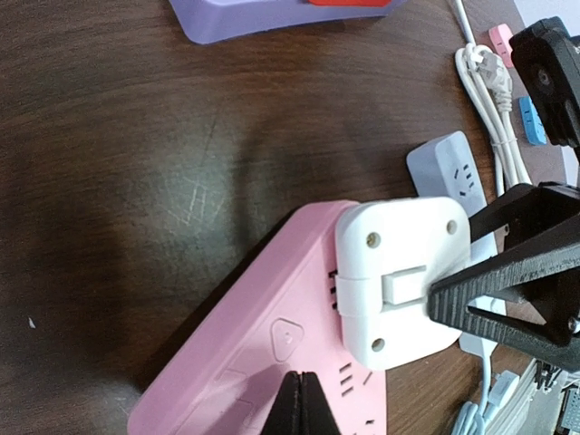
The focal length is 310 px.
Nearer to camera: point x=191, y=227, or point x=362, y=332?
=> point x=362, y=332
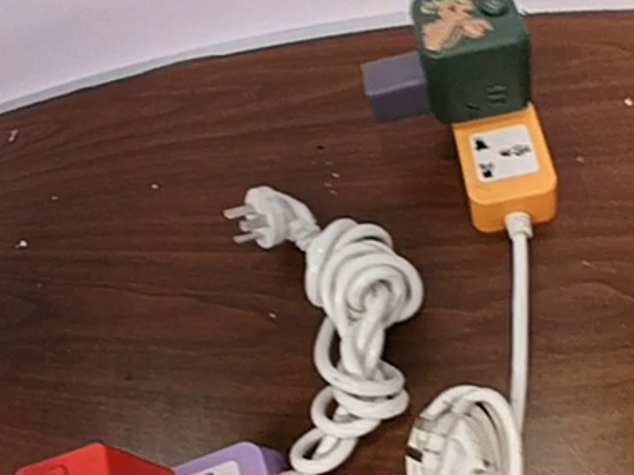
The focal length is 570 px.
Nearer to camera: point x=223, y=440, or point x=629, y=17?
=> point x=223, y=440
